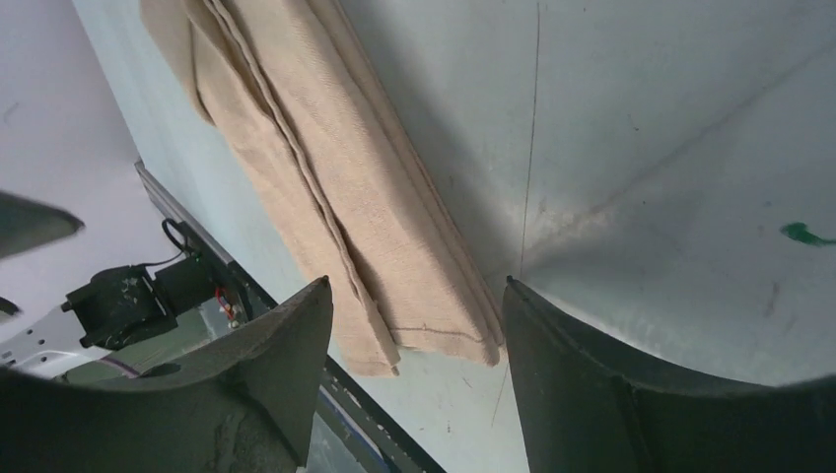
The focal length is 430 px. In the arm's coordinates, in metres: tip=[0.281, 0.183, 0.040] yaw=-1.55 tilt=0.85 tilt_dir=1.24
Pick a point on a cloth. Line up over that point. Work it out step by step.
Cloth: pixel (265, 56)
Going straight down, the gripper lands at: (455, 260)
Error right in the picture ~ -0.126 m
Error up in the picture ~ 0.053 m
Picture right, in the arm's axes = (cos(yaw), sin(yaw)) = (cos(-1.55), sin(-1.55)) = (0.021, -1.000)
Picture up, in the arm's axes = (-sin(yaw), cos(yaw)) = (1.000, 0.021)
Move = error right * picture right + error up * picture up = -0.126 * (0.021, -1.000) + 0.053 * (1.000, 0.021) = (0.050, 0.127) m
Goal = tip + move = (0.281, 0.183) + (0.050, 0.127) = (0.331, 0.310) m
Distance to move = sqrt(0.050**2 + 0.127**2) = 0.136 m
Lined up before moving (within 0.02 m)? 0.136 >= 0.02, so no
